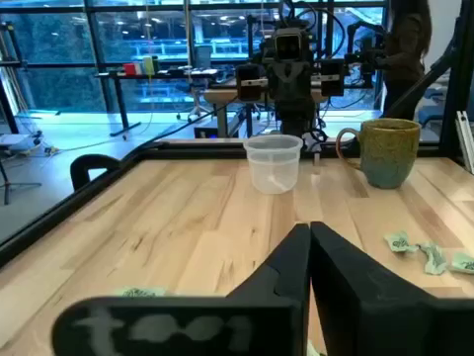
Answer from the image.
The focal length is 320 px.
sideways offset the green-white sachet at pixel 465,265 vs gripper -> Right 0.203 metres.
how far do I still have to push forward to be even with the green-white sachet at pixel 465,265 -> 0.221 metres.
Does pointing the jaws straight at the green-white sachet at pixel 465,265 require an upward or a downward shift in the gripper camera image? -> Down.
